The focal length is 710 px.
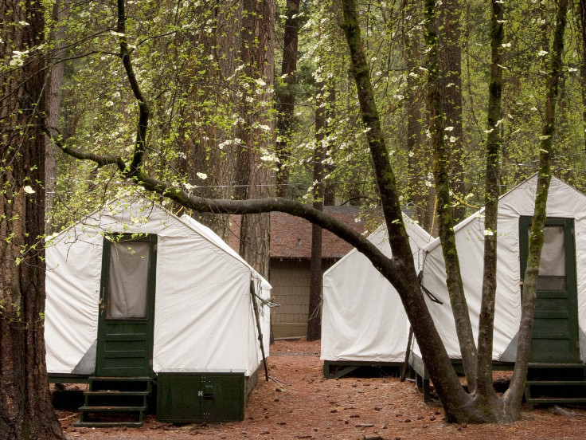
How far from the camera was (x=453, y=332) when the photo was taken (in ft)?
31.3

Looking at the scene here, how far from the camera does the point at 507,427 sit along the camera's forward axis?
7.33 metres

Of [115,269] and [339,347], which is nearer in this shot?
[115,269]

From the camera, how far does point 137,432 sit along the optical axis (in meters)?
7.94

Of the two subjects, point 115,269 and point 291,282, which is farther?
point 291,282

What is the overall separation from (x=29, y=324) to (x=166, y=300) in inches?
129

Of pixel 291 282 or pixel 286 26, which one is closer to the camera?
pixel 286 26

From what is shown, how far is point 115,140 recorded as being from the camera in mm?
8720

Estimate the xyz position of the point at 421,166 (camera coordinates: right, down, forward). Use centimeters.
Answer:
(236, -97, 1305)

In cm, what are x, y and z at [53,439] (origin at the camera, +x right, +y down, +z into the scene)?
(-200, 184, 600)

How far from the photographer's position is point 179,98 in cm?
604

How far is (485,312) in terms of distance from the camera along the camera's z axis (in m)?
7.68

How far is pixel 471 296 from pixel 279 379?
407 centimetres

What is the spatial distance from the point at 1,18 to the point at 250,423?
17.1 feet

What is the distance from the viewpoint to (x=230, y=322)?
913cm

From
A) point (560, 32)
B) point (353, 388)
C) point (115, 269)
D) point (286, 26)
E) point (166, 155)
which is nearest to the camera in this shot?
point (166, 155)

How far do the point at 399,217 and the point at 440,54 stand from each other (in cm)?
440

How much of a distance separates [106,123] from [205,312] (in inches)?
145

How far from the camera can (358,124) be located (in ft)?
25.3

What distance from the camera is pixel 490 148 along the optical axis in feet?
24.7

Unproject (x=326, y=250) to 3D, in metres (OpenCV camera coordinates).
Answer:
(0.94, 0.85, 19.90)

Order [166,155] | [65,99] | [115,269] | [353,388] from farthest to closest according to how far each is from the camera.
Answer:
[65,99], [353,388], [115,269], [166,155]

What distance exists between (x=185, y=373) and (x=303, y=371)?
199 inches
